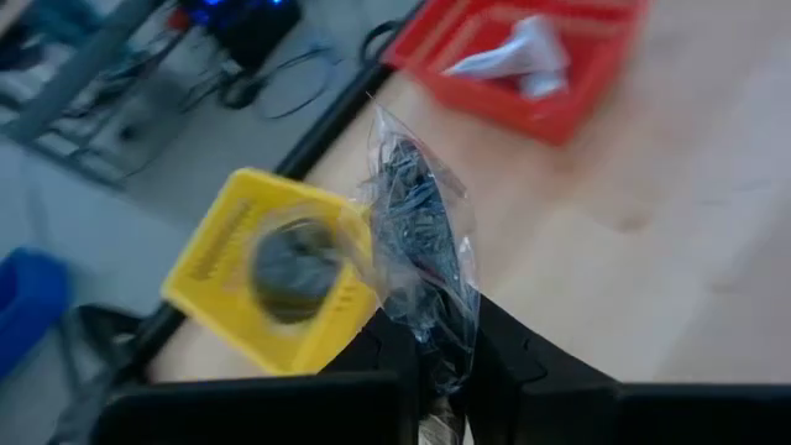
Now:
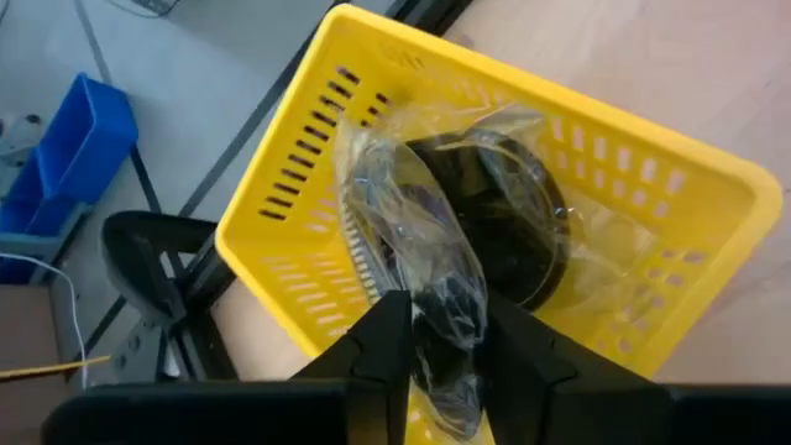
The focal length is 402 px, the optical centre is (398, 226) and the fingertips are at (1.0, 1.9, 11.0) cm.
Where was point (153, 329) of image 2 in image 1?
[98, 384]
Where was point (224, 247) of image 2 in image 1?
[176, 292]
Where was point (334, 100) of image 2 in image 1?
[238, 219]
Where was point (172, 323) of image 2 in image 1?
[119, 368]
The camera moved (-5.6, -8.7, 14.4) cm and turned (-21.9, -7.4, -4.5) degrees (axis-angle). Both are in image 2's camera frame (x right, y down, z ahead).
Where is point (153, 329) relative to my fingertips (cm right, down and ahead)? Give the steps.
Same point in image 1: (98, 384)
Lens distortion: small
With the camera's turn undone = (98, 384) rotated by (21.9, 7.4, 4.5) degrees = (182, 199)
Disparity in y = 199 - 329 = -130 px
Pixels from centre = 199 - 226 = -27 px
Depth = (focal length × move down - pixels from centre × move ahead) / disparity = (402 × (-8.7) - (-27) × 14.4) / (-130) = (-3497.4 - (-388.8)) / (-130) = -3108.6 / (-130) = 23.9 cm
Right of the camera ≈ -14.7 cm
Down from the camera ≈ 6.2 cm
Offset = (right, down, depth) - fingertips = (-14.7, 6.2, 23.9) - (1.0, 1.9, 11.0) = (-15.7, 4.3, 12.9) cm
Between the fingers? no
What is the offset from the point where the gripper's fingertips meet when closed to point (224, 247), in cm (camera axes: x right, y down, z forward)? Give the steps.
Same point in image 1: (176, 292)
Lens distortion: small
With the camera's turn undone = (176, 292) rotated by (21.9, 7.4, 4.5) degrees = (238, 122)
Disparity in y = 122 - 247 = -125 px
Pixels from centre = 122 - 226 = -104 px
Depth = (focal length × move down - pixels from centre × move ahead) / disparity = (402 × (-8.7) - (-104) × 14.4) / (-125) = (-3497.4 - (-1497.6)) / (-125) = -1999.8 / (-125) = 16.0 cm
Right of the camera = (x - centre x) × depth / focal length = (224 - 398) × 16.0 / 402 = -6.9 cm
Down from the camera = (y - centre y) × depth / focal length = (247 - 226) × 16.0 / 402 = 0.8 cm
Offset = (right, down, depth) - fingertips = (-6.9, 0.8, 16.0) - (1.0, 1.9, 11.0) = (-7.9, -1.1, 5.0) cm
Between the fingers? no
